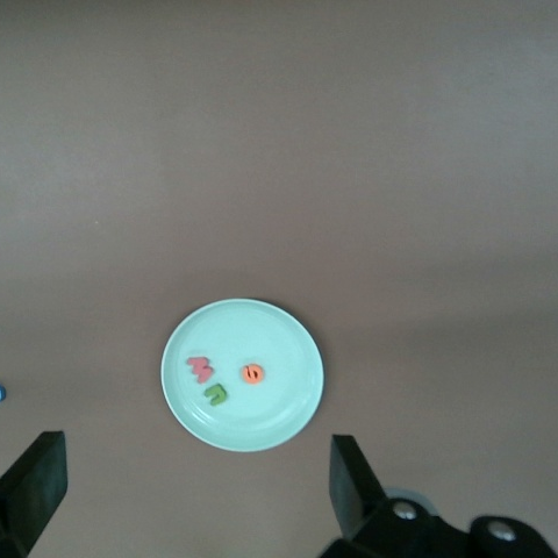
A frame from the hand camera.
my fingertips and the green plate at <266, 420>: how far apart? (in centimeters)
=> 42.8 centimeters
